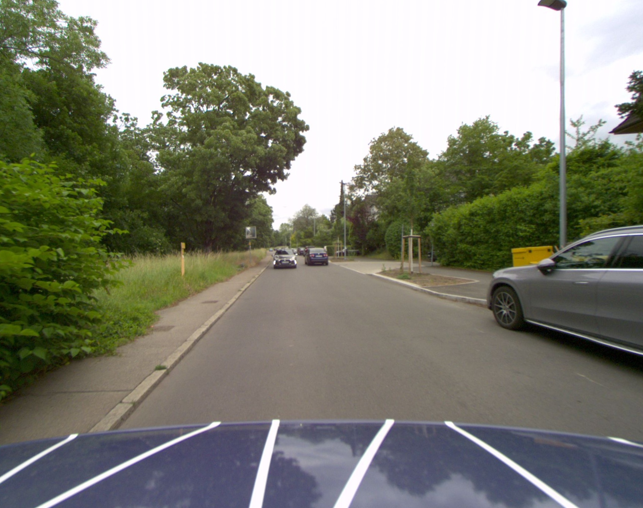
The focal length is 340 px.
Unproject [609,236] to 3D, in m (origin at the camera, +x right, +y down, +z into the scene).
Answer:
(7.23, -0.44, 9.73)

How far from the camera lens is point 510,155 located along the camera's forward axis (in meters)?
29.3

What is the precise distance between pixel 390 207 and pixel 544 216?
18.6 meters

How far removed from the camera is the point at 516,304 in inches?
230

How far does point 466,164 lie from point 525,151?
527 centimetres

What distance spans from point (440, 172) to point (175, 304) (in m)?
29.3

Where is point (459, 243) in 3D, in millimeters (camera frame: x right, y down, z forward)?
(7454, -598, 19953)

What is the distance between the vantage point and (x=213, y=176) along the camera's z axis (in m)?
24.2

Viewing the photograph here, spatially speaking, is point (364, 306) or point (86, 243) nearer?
point (86, 243)

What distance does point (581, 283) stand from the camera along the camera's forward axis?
4856 millimetres

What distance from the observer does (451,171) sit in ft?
107

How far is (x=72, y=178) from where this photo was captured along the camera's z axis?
48.2 ft

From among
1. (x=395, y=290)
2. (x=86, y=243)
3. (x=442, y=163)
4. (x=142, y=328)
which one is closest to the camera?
(x=86, y=243)

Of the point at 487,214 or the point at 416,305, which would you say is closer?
the point at 416,305

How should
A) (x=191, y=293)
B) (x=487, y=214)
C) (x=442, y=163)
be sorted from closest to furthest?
(x=191, y=293) → (x=487, y=214) → (x=442, y=163)

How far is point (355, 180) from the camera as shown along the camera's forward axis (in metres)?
42.9

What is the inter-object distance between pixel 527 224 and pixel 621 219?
5.24 metres

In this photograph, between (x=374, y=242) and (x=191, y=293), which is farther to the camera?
(x=374, y=242)

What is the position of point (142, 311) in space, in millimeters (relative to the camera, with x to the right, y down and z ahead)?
(-3829, 1224, 6712)

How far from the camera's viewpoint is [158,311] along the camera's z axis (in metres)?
7.87

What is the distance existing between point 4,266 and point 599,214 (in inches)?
574

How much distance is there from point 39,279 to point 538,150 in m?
35.3

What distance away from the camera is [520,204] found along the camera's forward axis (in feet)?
49.7
